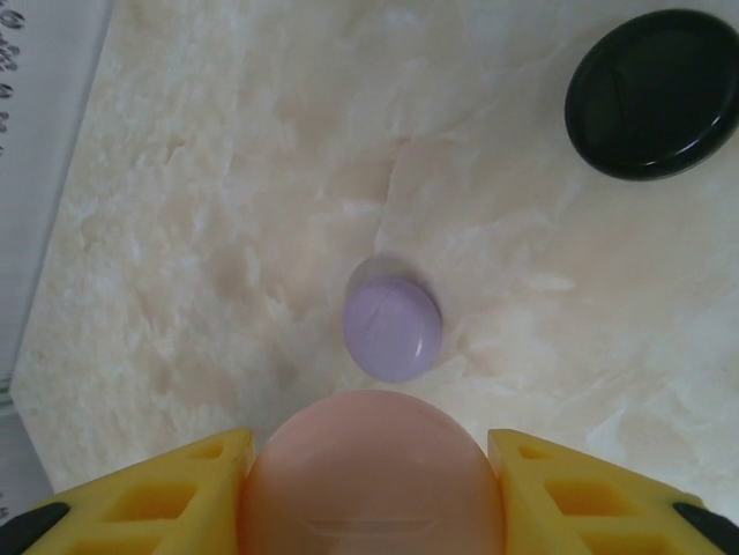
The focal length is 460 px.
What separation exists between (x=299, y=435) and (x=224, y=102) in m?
0.24

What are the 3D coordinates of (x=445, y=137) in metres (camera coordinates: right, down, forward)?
(0.032, -0.062, 0.194)

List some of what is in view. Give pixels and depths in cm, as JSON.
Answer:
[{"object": "closed purple case", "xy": [393, 330], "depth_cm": 20.2}, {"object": "closed black case", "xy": [651, 93], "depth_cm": 13.4}, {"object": "closed pale pink charging case", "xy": [373, 481], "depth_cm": 7.6}]

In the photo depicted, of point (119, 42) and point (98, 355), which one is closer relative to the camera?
point (119, 42)

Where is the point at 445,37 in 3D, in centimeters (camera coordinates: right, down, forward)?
(3.1, -10.2, 18.7)

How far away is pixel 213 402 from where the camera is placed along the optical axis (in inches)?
12.87

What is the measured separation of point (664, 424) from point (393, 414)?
0.13 meters

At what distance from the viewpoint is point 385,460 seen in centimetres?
7.7

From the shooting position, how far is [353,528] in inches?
2.90

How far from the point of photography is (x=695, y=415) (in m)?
0.16

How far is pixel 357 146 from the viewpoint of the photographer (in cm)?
22.1

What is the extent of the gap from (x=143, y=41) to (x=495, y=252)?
11.22 inches

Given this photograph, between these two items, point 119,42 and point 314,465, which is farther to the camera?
point 119,42

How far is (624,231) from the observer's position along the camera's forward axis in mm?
160

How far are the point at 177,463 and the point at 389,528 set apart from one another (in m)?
0.04

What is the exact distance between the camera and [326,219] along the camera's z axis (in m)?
0.24

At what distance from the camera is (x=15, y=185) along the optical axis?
426 millimetres

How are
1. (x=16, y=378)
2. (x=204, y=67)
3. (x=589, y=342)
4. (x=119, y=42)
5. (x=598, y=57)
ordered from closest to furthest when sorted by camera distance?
(x=598, y=57) < (x=589, y=342) < (x=204, y=67) < (x=119, y=42) < (x=16, y=378)
